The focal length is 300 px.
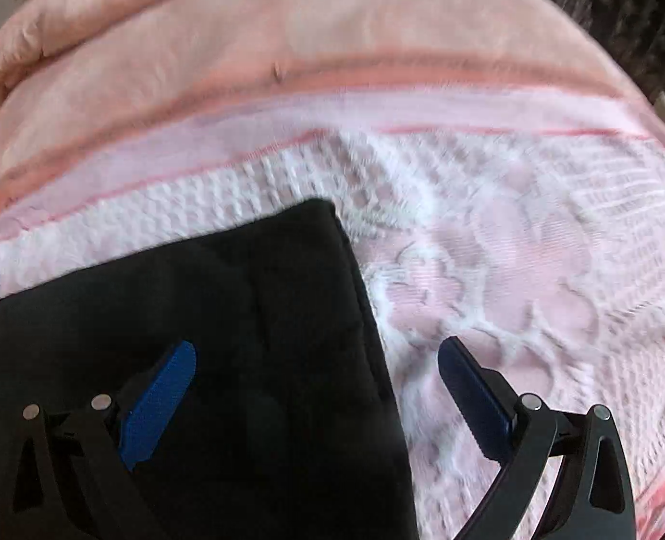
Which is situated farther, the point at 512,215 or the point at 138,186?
the point at 138,186

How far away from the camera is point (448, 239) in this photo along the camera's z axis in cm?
13.0

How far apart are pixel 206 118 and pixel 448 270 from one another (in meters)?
0.179

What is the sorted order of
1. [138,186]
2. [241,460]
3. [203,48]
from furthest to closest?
[203,48], [138,186], [241,460]

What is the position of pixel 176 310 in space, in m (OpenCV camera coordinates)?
(-0.072, 0.019, 0.123)

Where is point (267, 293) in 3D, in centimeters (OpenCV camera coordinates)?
(-2.8, 1.0, 12.6)

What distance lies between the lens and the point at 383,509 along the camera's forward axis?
8.3 centimetres

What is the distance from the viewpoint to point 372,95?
163 millimetres

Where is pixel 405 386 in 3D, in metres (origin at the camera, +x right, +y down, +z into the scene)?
(0.031, 0.050, 0.116)

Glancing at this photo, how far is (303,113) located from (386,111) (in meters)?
0.051

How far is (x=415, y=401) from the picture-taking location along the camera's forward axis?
0.374 feet

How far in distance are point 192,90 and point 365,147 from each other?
15.4cm

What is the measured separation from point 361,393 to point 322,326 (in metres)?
0.032

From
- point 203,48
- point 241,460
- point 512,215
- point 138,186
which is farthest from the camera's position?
point 203,48

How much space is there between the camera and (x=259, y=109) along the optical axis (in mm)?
168

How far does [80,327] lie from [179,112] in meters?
0.166

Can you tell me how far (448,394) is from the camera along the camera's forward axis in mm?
112

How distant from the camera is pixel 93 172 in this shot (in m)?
0.170

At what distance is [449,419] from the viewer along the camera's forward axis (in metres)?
0.109

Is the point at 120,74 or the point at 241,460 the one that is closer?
the point at 241,460

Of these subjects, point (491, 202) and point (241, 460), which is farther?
point (491, 202)

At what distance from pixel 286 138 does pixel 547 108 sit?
19.9cm

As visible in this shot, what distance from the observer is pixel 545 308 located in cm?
11.6
